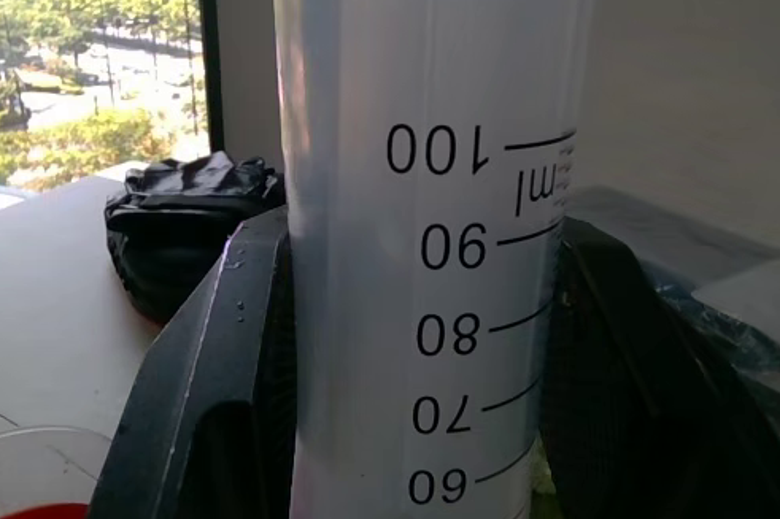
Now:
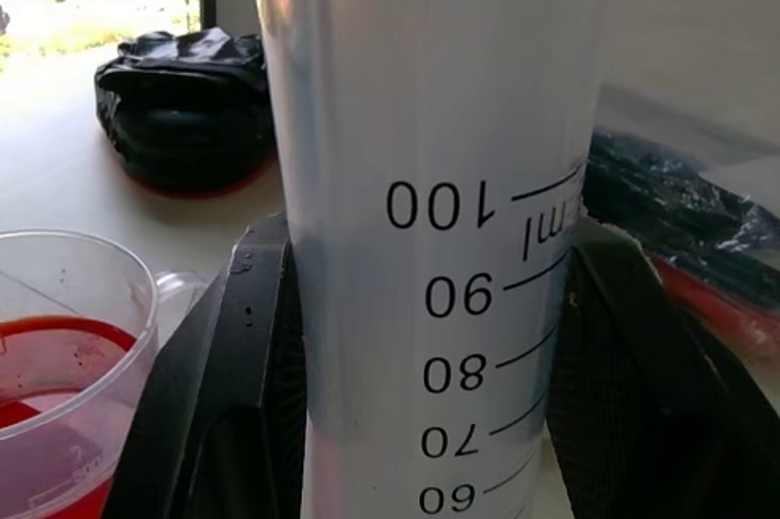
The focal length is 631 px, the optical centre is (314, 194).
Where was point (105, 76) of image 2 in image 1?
[113, 218]
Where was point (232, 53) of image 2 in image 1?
[235, 182]
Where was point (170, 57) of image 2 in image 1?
[175, 191]
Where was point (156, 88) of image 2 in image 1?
[161, 226]
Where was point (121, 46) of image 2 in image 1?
[129, 177]
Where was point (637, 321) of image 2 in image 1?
on the gripper
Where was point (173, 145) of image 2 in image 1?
[179, 283]
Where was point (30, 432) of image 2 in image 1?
out of view
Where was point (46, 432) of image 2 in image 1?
out of view
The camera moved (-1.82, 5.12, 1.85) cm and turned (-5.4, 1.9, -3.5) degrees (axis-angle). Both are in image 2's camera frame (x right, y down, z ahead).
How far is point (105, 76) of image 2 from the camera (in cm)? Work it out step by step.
Same point in image 1: (113, 218)
Lens distortion: small
Without the rotation = (113, 218) rotated by (5.4, -1.9, 3.5) degrees = (90, 145)
Parallax in y = 145 - 76 = 69 px
Pixels from centre = 145 - 194 = -49 px
Depth = (focal length * move down - pixels from centre * move ahead) / parallax = (631 * 5.12 - (-49) * 1.85) / 69 = (3230.72 - (-90.65)) / 69 = 3321.37 / 69 = 48.1 cm
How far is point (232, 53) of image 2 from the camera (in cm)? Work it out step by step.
Same point in image 1: (235, 182)
Lens distortion: small
Without the rotation = (235, 182) rotated by (5.4, -1.9, 3.5) degrees = (216, 117)
Parallax in y = 117 - 53 = 64 px
Pixels from centre = 117 - 194 = -77 px
Depth = (focal length * move down - pixels from centre * move ahead) / parallax = (631 * 5.12 - (-77) * 1.85) / 64 = (3230.72 - (-142.45)) / 64 = 3373.17 / 64 = 52.7 cm
